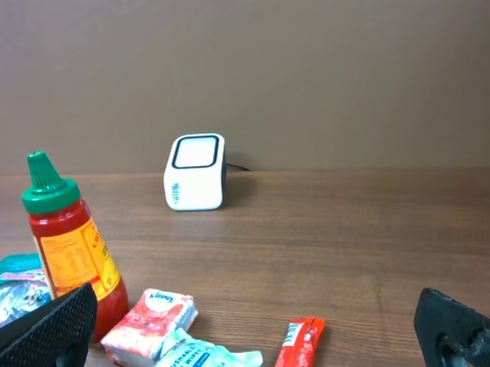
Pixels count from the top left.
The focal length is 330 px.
TCP correction for the red packet at (298, 346) (inches; count right and down as positive): (1.3, 6.5)
fingertip distance (the sauce bottle) (inches): 8.9
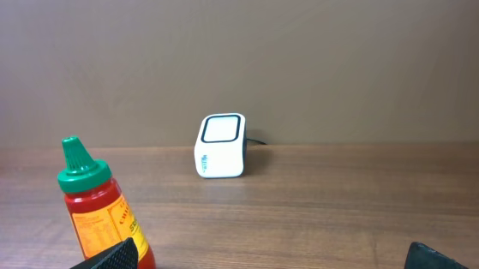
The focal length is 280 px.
fingertip distance (the sauce bottle) (inches): 9.2
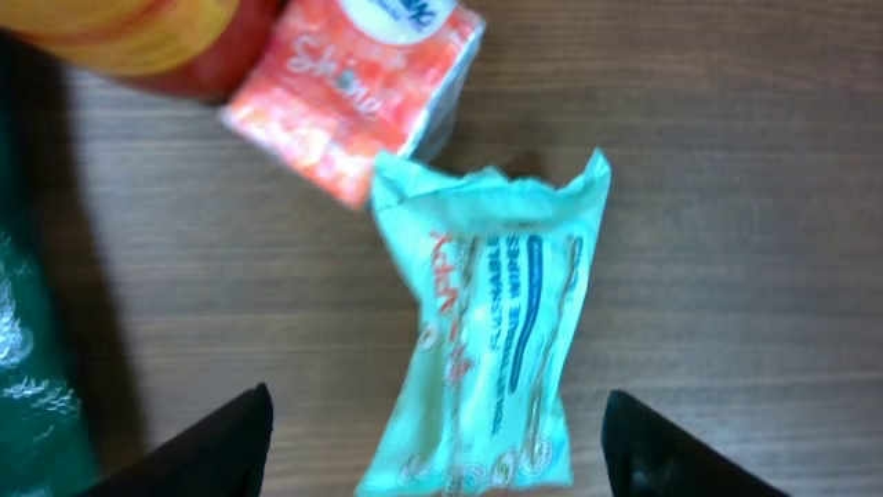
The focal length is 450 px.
fingertip distance (the bottle at (180, 47)) (inches): 4.2
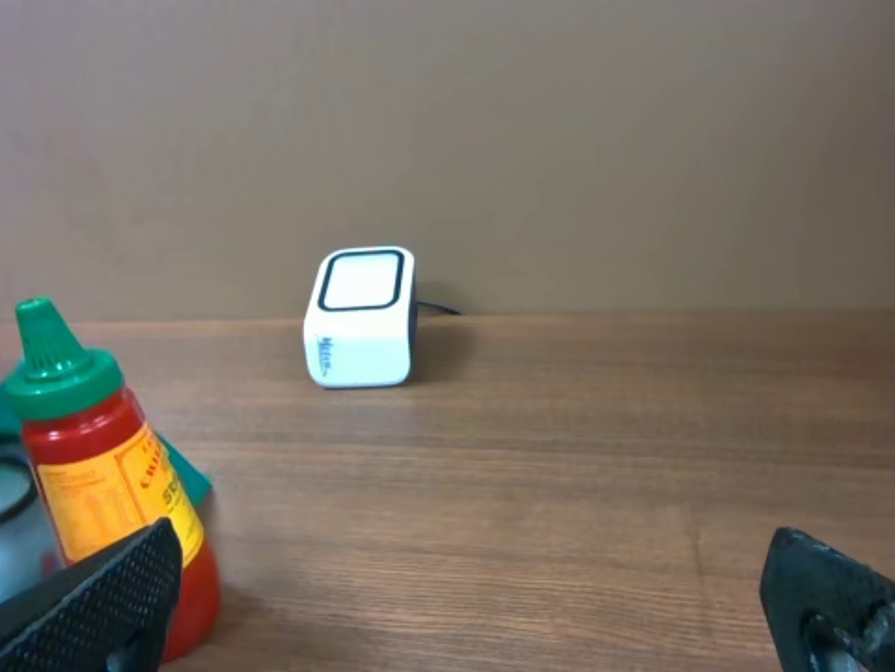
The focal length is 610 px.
fingertip distance (the sauce bottle) (inches): 9.2
